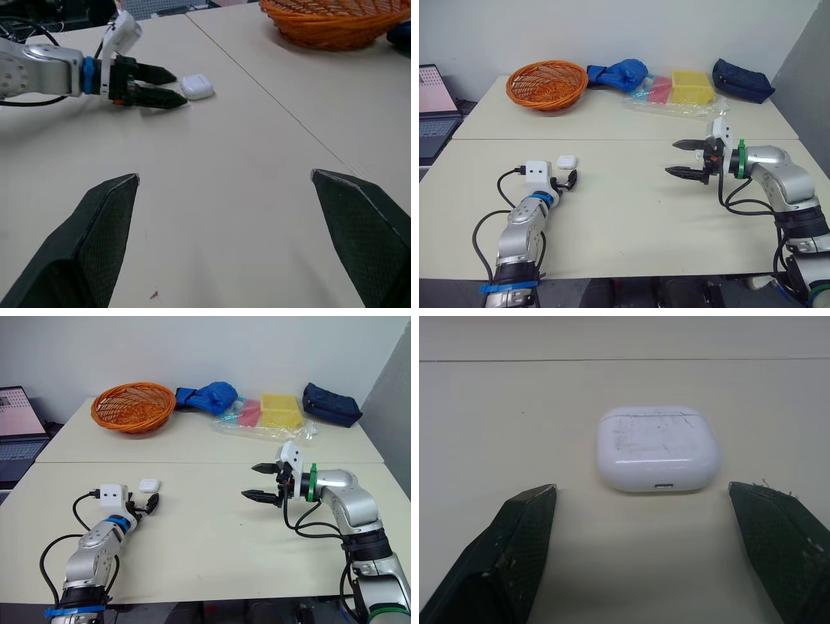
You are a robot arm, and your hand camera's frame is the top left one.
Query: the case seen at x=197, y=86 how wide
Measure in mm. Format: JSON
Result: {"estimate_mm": 46}
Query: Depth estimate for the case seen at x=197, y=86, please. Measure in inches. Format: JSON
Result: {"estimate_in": 15.4}
